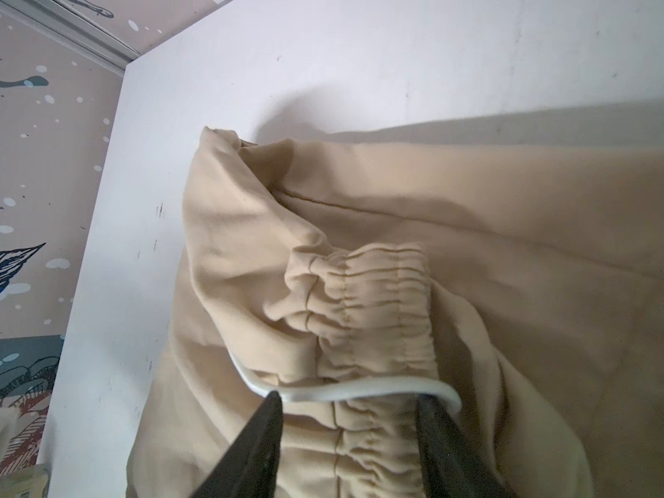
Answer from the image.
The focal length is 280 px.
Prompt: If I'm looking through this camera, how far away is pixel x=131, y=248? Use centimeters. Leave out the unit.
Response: 36.0

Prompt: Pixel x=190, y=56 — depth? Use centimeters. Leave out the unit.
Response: 33.8

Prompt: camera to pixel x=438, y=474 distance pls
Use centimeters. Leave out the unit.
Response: 7.1

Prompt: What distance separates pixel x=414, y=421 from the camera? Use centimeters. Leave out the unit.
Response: 9.0

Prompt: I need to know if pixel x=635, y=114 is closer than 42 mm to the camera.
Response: no

